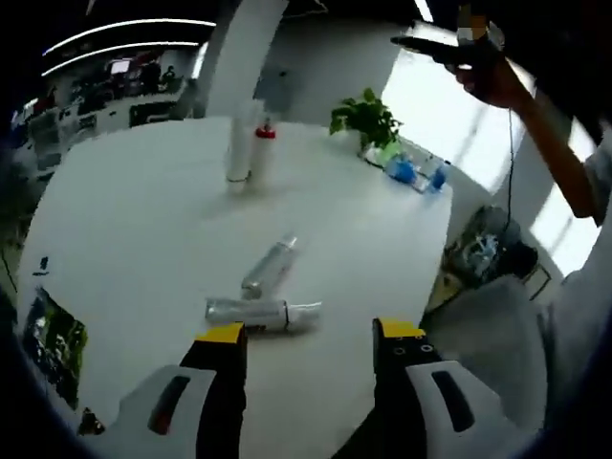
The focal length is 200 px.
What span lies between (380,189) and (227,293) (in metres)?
0.584

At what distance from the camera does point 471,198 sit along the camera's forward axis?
1.680 m

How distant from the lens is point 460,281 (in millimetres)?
1447

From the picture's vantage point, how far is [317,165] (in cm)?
64.7

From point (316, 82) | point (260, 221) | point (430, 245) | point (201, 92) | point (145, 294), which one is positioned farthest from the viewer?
point (316, 82)

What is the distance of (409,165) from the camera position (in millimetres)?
800

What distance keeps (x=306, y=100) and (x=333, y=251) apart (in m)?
2.896

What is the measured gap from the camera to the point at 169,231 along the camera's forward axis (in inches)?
9.96

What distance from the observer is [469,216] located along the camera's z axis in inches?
68.46

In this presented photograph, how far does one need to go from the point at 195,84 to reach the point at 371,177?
2966 mm

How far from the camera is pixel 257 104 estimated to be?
287 millimetres

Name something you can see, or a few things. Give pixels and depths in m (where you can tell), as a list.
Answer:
- dark printed leaflet (53, 344)
- red cap (266, 134): 0.334 m
- silver tube (260, 312): 0.182 m
- tall white bottle (238, 151): 0.319 m
- potted green plant (369, 119): 0.870 m
- silver bottle (268, 267): 0.229 m

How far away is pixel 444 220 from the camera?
63.7 centimetres

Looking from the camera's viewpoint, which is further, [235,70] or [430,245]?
[235,70]

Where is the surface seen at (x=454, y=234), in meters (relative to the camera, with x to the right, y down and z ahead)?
(1.662, 0.058, 1.898)

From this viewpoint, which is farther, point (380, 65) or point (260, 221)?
point (380, 65)

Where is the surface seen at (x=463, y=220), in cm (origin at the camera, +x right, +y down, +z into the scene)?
(172.3, -10.4, 180.0)

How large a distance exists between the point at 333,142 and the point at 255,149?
0.807 meters
